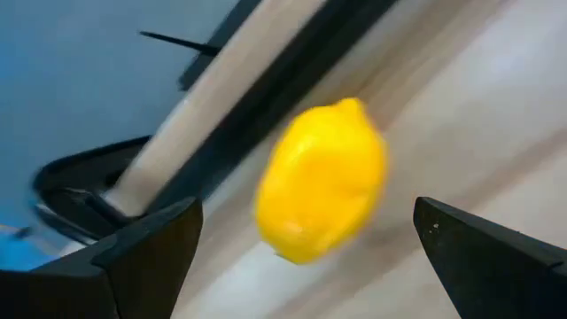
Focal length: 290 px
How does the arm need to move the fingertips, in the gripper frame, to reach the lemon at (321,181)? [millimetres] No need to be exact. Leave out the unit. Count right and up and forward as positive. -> (+3, +13, -1)
